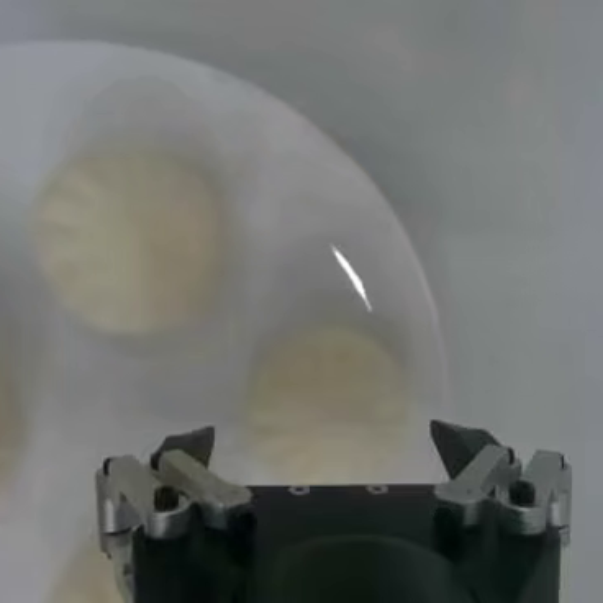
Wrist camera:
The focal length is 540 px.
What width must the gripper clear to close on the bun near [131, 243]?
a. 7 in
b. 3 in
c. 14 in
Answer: b.
